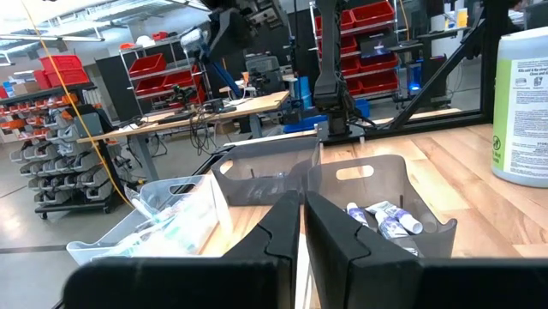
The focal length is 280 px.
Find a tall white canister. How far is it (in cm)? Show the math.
Pixel: (520, 124)
Endpoints: (519, 33), (519, 184)
Size in the image = 184 - 33 = 151 px
Physical size: about 21.2 cm
Distance from the camera = focal length * physical size / size in the image = 280 * 21.2 / 151 = 39.3 cm
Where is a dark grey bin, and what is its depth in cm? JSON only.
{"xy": [387, 185], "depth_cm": 42.5}
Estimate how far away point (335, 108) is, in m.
0.72
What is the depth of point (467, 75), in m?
3.91
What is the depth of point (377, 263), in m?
0.06
